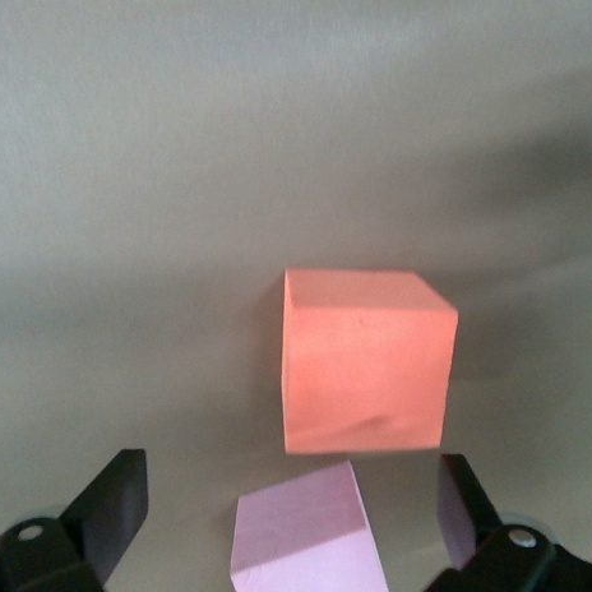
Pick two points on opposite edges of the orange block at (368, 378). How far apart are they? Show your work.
Physical size: about 7.8 cm
Opposite edges: (367, 450), (371, 271)
Size in pixels = sqrt((371 - 367)^2 + (450 - 271)^2) = 179 px
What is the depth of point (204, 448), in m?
0.250
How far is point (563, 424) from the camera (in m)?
0.272
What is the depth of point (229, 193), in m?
0.216
